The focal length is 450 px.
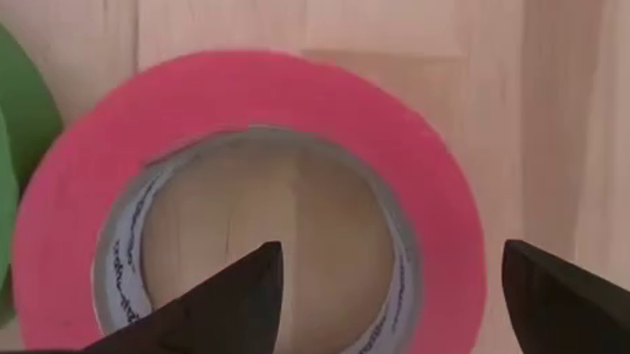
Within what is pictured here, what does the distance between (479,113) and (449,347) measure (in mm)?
71

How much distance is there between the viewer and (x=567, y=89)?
136 millimetres

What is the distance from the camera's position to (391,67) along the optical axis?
0.13m

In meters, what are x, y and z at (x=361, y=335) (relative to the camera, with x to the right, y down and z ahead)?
(0.016, 0.052, 0.143)

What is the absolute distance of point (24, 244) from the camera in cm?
10.8

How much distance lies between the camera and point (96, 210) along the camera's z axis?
4.24 inches

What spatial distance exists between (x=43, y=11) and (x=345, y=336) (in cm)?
12.9

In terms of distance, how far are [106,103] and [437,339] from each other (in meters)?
0.10

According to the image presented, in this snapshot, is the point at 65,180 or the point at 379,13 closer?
the point at 65,180

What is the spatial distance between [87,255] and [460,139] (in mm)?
107

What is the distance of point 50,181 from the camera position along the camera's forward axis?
10.7 cm

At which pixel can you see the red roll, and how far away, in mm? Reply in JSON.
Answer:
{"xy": [249, 231], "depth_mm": 138}

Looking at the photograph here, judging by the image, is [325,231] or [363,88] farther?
[325,231]

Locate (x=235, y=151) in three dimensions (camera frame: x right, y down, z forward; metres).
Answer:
(-0.023, -0.007, 0.135)

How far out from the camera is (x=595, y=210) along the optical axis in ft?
0.46

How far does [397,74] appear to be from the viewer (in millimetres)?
134

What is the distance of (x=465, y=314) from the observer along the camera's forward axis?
0.11m

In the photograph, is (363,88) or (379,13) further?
(379,13)
